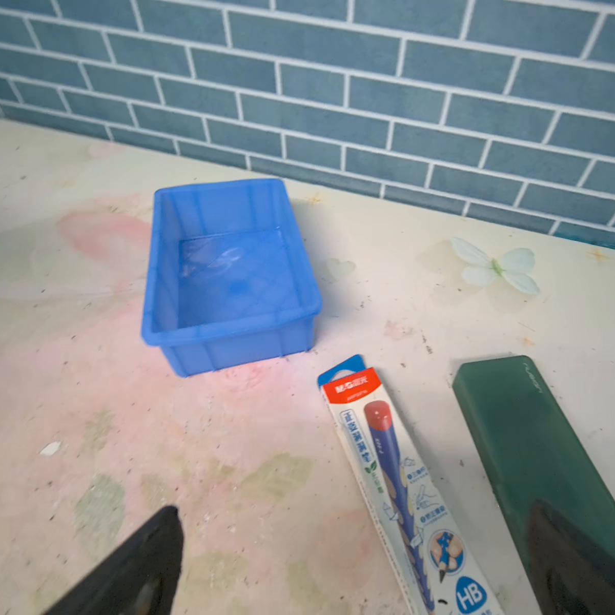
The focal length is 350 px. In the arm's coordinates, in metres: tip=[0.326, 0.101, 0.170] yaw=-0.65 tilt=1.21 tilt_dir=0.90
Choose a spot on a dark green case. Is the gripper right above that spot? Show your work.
Dark green case: pixel (532, 453)
Going straight down, the gripper lands at: (327, 595)
Error right in the picture ≈ 0.150 m
Error up in the picture ≈ 0.080 m
Picture right, in the arm's axes = (cos(yaw), sin(yaw)) = (cos(-0.65), sin(-0.65)) = (0.796, -0.605)
Picture up, in the arm's axes = (-sin(yaw), cos(yaw)) = (0.605, 0.796)
Move = error right × picture right + error up × picture up = 0.150 × (0.796, -0.605) + 0.080 × (0.605, 0.796) = (0.168, -0.027) m
Target = tip + move = (0.326, 0.101) + (0.168, -0.027) = (0.494, 0.074) m
Distance to move = √(0.168² + (-0.027)²) = 0.170 m
Lined up (within 0.02 m)? 0.170 ≥ 0.02, so no
